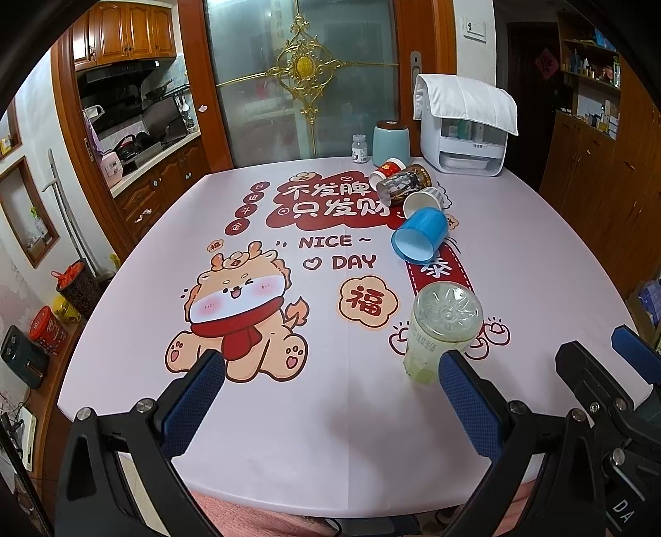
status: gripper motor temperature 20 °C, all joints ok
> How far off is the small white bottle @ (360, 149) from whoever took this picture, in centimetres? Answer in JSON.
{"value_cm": 69.3}
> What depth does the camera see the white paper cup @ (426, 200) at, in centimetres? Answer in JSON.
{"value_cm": 42.0}
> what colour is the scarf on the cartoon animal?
the scarf is red.
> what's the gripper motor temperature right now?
the gripper motor is at 20 °C.
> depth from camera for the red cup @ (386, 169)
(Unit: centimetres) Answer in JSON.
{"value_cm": 53.7}
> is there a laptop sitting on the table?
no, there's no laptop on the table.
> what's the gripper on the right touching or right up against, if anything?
a pale green cup with a clear lid
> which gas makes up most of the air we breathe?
nitrogen makes up most of the air, at about 78 percent.
